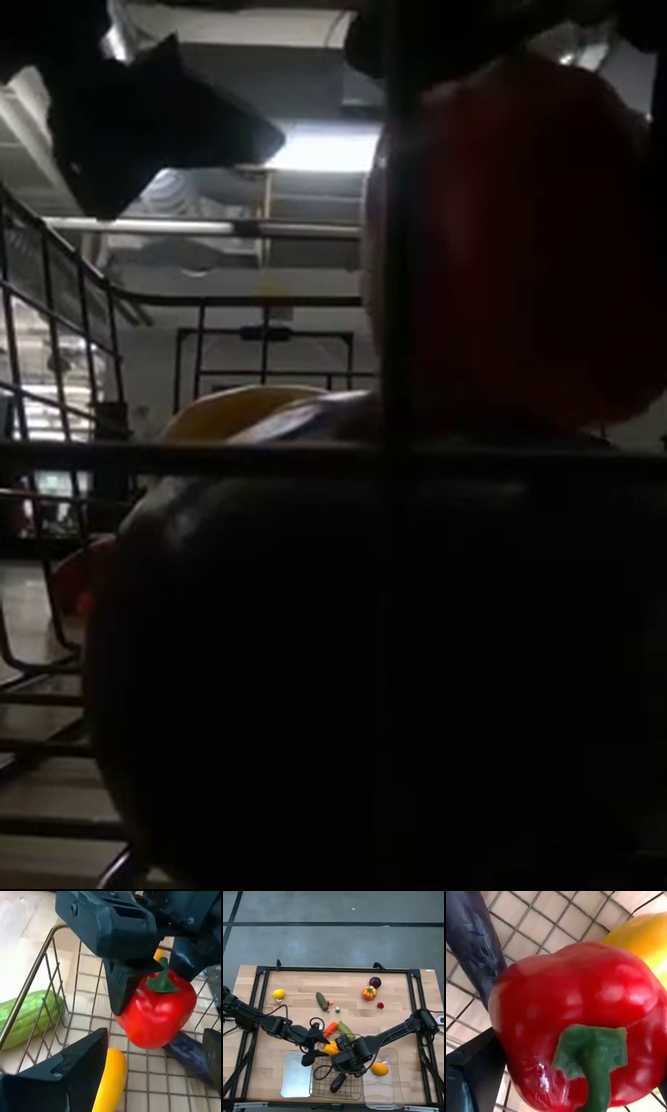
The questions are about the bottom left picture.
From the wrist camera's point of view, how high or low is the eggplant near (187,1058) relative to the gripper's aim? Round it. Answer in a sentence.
The vertical component of the eggplant near (187,1058)'s offset from the gripper axis, in the wrist image, is 11 cm down.

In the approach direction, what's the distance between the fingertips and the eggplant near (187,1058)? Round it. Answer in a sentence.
In the pointing direction, the distance still to close between the jaws and the eggplant near (187,1058) is 13 cm.

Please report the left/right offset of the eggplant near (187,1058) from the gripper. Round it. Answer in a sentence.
With respect to the gripper tips, the lateral displacement of the eggplant near (187,1058) is 6 cm to the right.

